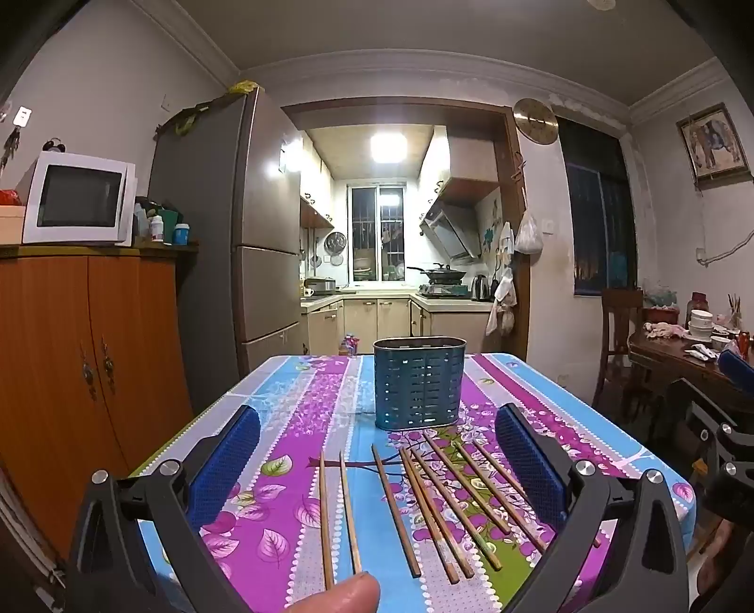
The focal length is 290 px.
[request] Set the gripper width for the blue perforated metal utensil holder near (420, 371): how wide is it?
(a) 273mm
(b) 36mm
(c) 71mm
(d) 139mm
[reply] (d)
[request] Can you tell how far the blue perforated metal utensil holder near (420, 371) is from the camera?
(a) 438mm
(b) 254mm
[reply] (a)
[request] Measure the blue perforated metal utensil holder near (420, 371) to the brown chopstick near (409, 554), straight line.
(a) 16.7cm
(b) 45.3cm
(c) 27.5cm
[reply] (c)
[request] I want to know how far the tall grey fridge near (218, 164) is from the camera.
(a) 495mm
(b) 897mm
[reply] (b)
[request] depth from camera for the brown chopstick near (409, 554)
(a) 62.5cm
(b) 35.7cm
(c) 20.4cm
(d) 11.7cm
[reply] (c)
